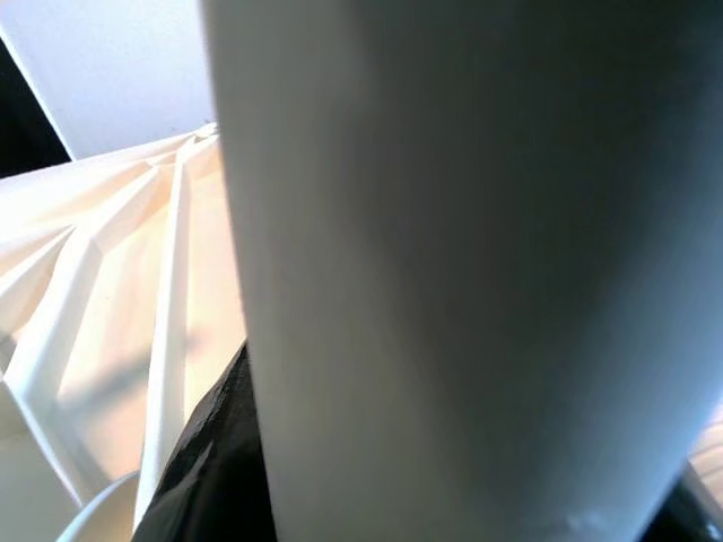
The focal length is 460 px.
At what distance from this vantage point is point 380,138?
0.058 meters

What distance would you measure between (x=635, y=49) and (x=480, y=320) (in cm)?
3.2

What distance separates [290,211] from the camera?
0.235 ft

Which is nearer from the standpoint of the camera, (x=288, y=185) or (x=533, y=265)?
(x=533, y=265)

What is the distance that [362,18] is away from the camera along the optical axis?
6.2cm

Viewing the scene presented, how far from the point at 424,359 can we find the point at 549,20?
0.129 feet

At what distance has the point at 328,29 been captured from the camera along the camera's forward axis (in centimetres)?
7.1

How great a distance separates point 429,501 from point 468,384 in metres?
0.016

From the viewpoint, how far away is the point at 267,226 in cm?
7.6

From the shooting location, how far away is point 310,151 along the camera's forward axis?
7.1cm

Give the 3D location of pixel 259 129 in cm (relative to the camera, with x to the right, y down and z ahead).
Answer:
(-2.2, -2.9, 9.9)

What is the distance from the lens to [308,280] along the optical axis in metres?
0.062

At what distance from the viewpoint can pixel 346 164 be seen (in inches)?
2.44

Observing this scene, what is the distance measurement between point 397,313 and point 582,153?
0.027 meters

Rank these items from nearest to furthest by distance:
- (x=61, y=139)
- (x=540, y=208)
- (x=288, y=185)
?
(x=540, y=208)
(x=288, y=185)
(x=61, y=139)

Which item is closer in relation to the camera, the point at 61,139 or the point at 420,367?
the point at 420,367

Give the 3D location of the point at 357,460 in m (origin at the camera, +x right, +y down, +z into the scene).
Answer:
(0.000, 0.025, 0.059)

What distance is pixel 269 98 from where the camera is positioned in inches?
3.75

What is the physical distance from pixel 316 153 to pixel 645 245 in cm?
4.5

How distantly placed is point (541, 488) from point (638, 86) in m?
0.047

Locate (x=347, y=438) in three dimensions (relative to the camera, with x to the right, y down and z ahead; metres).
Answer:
(-0.002, 0.022, 0.058)

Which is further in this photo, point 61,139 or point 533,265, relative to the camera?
point 61,139

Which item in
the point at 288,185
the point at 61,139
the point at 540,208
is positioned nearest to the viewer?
the point at 540,208
